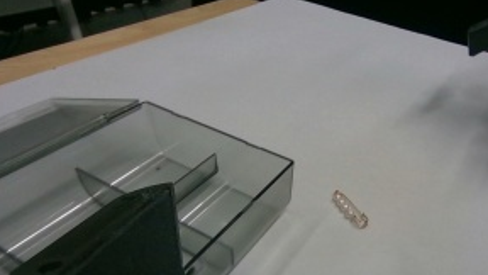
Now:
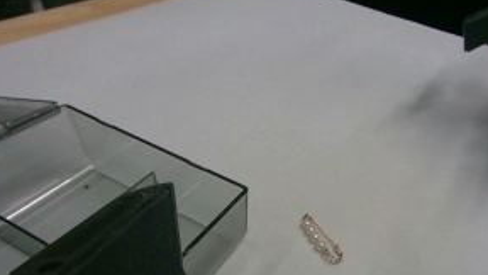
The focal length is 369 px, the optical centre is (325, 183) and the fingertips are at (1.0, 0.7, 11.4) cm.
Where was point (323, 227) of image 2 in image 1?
[351, 199]
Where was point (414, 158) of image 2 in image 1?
[427, 149]
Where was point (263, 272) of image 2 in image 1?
[303, 233]
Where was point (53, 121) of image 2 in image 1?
[135, 115]
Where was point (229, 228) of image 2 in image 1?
[274, 198]
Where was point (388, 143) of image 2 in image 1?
[404, 137]
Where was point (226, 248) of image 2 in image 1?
[271, 216]
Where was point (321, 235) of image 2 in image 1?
[350, 205]
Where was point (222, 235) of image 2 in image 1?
[268, 204]
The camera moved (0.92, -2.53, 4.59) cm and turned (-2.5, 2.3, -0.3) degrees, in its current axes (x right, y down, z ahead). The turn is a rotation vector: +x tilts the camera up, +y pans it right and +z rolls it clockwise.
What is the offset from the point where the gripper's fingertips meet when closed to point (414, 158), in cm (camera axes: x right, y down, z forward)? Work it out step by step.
Match in image 1: (427, 149)
Lens distortion: small
With the camera's turn undone = (427, 149) rotated by (2.5, -2.3, 0.3) degrees = (412, 134)
Parallax in y = 134 − 158 = -24 px
Pixels from centre = 134 − 183 = -49 px
Depth = (focal length × move down − pixels from centre × move ahead) / parallax = (369 × (-2.53) − (-49) × 4.59) / (-24) = (-933.57 − (-224.91)) / (-24) = -708.66 / (-24) = 29.5 cm
Right of the camera = (x − centre x) × depth / focal length = (414 − 325) × 29.5 / 369 = 7.1 cm
Down from the camera = (y − centre y) × depth / focal length = (158 − 183) × 29.5 / 369 = -2.0 cm
Offset = (right, down, depth) − fingertips = (7.1, -2.0, 29.5) − (1.0, 0.7, 11.4) = (6.1, -2.7, 18.1) cm
If I closed now, would that point be between the fingertips? no
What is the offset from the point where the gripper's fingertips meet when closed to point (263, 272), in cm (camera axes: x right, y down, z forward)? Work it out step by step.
Match in image 1: (303, 233)
Lens distortion: small
With the camera's turn undone = (303, 233) rotated by (2.5, -2.3, 0.3) degrees = (288, 217)
Parallax in y = 217 − 272 = -55 px
Pixels from centre = 217 − 183 = 34 px
Depth = (focal length × move down − pixels from centre × move ahead) / parallax = (369 × (-2.53) − 34 × 4.59) / (-55) = (-933.57 − 156.06) / (-55) = -1089.63 / (-55) = 19.8 cm
Right of the camera = (x − centre x) × depth / focal length = (263 − 325) × 19.8 / 369 = -3.3 cm
Down from the camera = (y − centre y) × depth / focal length = (272 − 183) × 19.8 / 369 = 4.8 cm
Offset = (right, down, depth) − fingertips = (-3.3, 4.8, 19.8) − (1.0, 0.7, 11.4) = (-4.3, 4.1, 8.4) cm
If I closed now, would that point be between the fingertips? no
